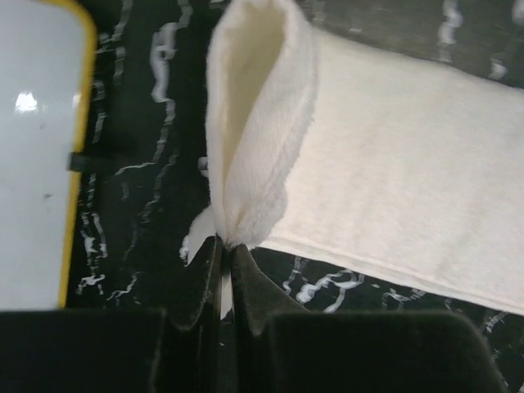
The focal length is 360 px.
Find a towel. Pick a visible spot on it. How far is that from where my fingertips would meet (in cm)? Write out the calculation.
Where the fingertips would meet: pixel (227, 244), depth ≈ 14.9 cm
Towel: pixel (436, 180), depth ≈ 25.2 cm
Forward = object depth - fingertip depth = 25.2 - 14.9 = 10.3 cm
Right of the fingertips ≈ 14.9 cm
Down from the fingertips ≈ -3.3 cm
Distance = √(forward² + right² + down²) = √(10.3² + 14.9² + (-3.3)²) = 18.4 cm
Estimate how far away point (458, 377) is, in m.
0.030
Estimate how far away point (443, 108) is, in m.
0.233
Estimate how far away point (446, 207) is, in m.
0.260
